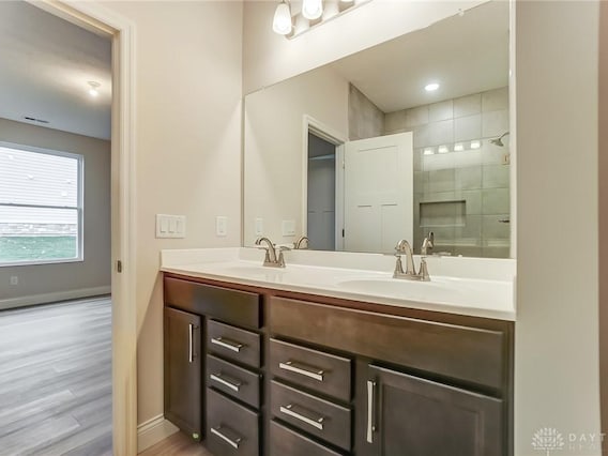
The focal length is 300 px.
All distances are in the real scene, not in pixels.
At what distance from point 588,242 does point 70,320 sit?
15.0 feet

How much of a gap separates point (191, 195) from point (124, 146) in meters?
0.41

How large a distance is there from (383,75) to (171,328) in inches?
65.0

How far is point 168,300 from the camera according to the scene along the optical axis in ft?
5.10

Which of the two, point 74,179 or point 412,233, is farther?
point 74,179

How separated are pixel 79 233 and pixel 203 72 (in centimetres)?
433

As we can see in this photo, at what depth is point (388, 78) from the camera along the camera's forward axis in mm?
1492

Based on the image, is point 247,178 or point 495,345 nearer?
point 495,345

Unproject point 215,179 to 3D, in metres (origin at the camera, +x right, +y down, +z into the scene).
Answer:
(-0.54, -0.30, 1.85)

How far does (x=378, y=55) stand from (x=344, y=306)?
4.08ft

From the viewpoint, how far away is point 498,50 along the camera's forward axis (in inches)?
47.3

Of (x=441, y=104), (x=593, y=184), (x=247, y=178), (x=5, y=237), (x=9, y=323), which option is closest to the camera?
(x=593, y=184)

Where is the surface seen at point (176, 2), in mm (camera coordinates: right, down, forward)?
(-693, -1219, 1646)

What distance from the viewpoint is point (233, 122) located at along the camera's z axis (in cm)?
197

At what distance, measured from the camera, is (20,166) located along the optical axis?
423 cm

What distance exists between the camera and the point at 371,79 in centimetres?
153

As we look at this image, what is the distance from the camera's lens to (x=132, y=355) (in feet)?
4.78

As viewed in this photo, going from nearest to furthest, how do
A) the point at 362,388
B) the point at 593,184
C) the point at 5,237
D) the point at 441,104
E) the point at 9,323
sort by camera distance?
1. the point at 593,184
2. the point at 362,388
3. the point at 441,104
4. the point at 9,323
5. the point at 5,237

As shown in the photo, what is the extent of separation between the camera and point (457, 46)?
1.29 m

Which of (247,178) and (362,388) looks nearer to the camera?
(362,388)

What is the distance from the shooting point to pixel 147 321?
1.53 meters

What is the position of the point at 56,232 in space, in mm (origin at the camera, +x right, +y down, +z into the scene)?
(-3720, 74, 4588)

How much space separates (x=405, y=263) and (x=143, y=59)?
5.29 feet
